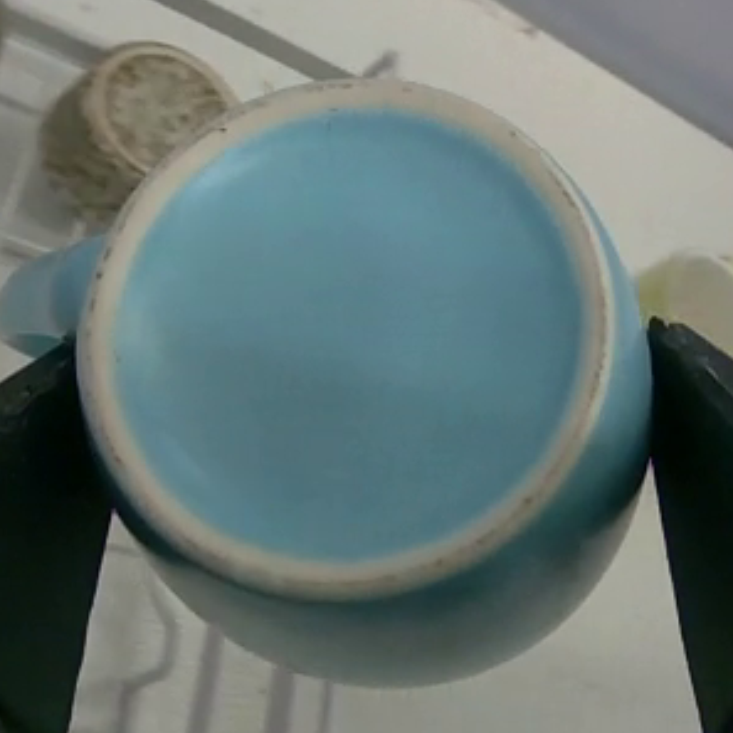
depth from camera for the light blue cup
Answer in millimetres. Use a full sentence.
The depth of the light blue cup is 99 millimetres.

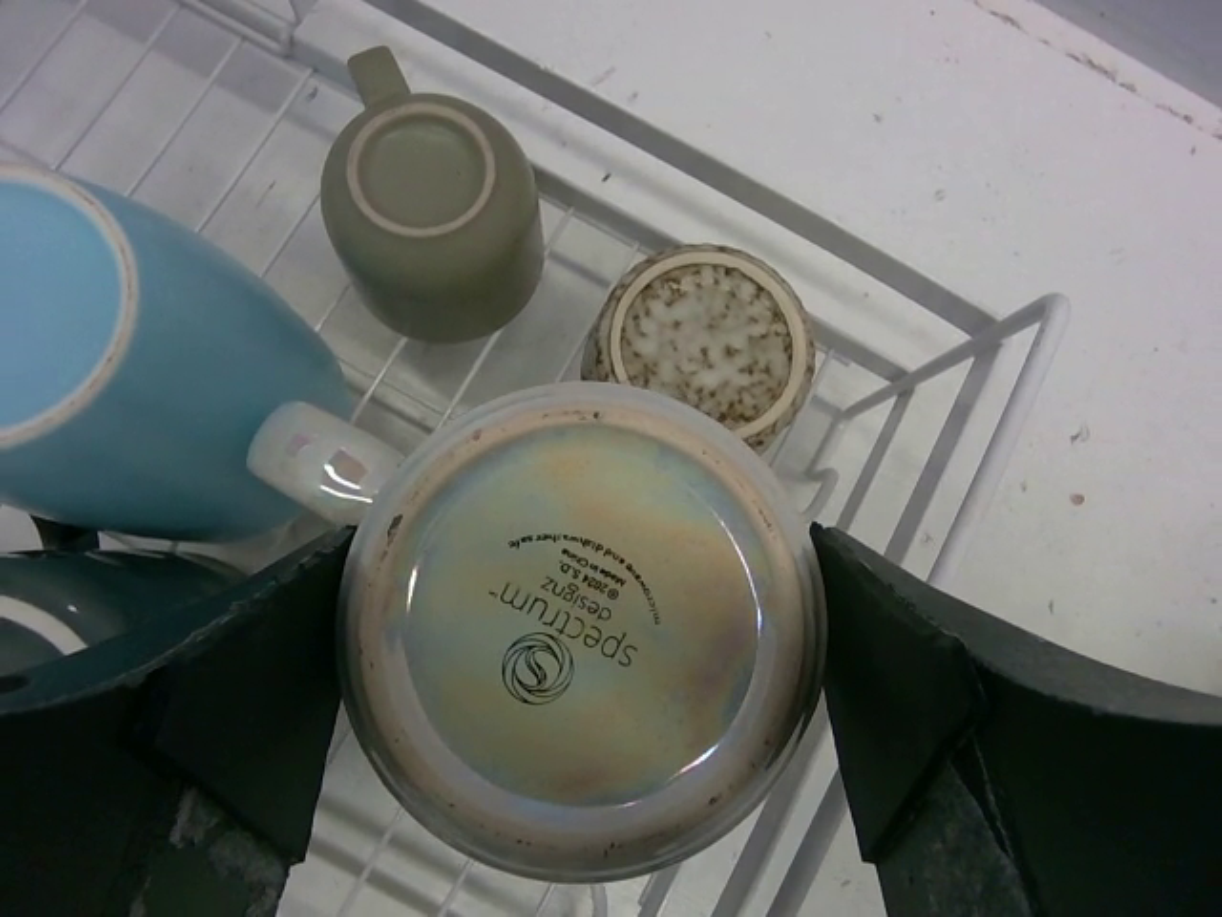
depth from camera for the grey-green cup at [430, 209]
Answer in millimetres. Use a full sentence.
The depth of the grey-green cup at [430, 209] is 200 millimetres.

